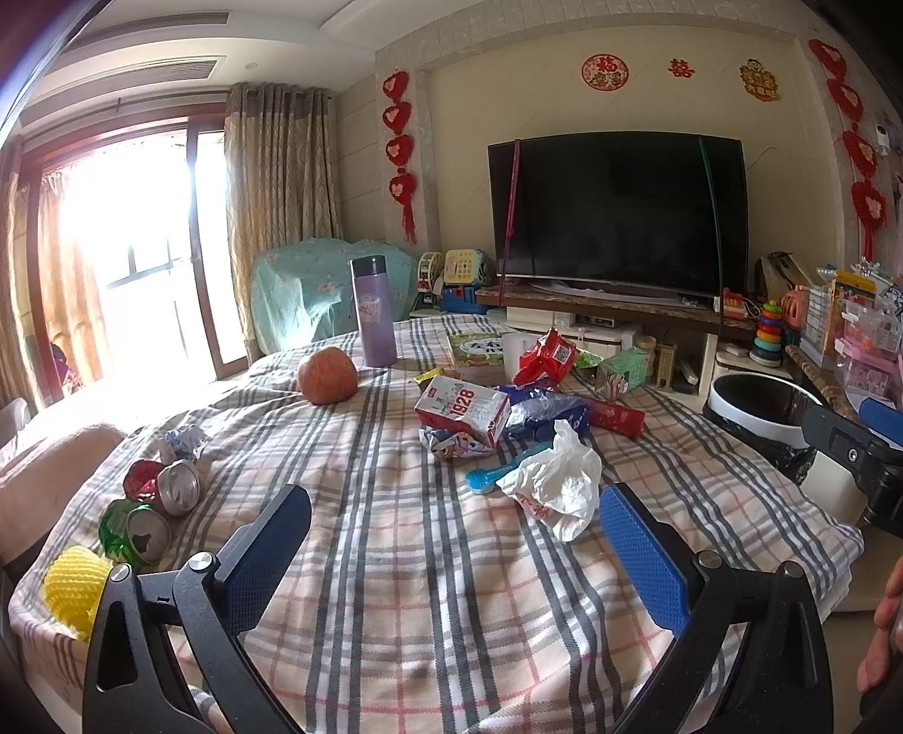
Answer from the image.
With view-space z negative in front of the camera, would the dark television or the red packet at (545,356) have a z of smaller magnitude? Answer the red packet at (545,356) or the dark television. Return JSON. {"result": "the red packet"}
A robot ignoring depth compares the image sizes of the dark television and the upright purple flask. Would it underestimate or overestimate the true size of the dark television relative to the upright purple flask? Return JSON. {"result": "underestimate"}
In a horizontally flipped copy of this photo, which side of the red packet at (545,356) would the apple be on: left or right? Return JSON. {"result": "right"}
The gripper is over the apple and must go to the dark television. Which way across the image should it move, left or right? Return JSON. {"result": "right"}
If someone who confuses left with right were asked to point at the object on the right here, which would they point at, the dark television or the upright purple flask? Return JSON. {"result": "the upright purple flask"}
